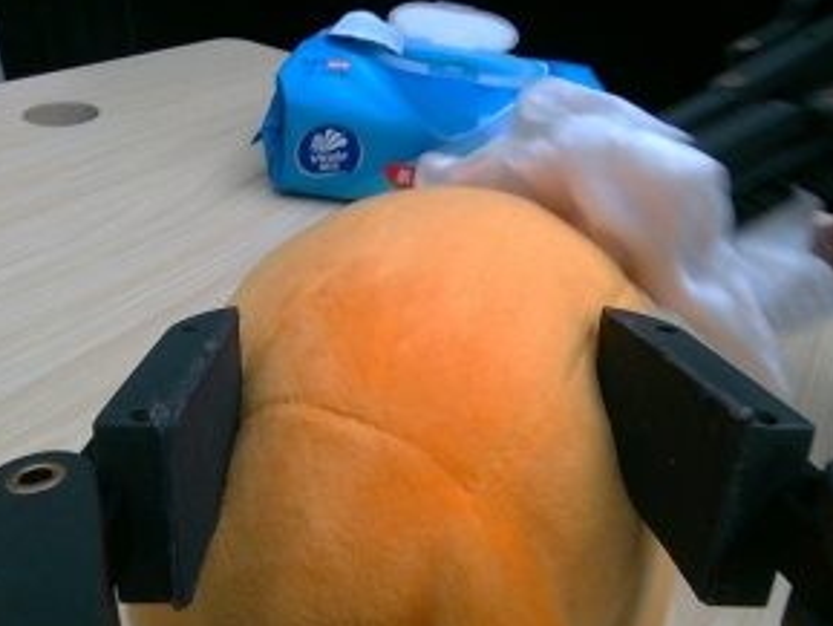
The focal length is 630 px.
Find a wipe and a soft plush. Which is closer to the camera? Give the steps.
Wipe: at (586, 154), depth ≈ 12.6 cm
Soft plush: at (433, 535), depth ≈ 8.0 cm
Comparison: 8.0 < 12.6
Answer: soft plush
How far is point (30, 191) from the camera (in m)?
0.34
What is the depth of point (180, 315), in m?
0.27
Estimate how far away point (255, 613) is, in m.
0.08
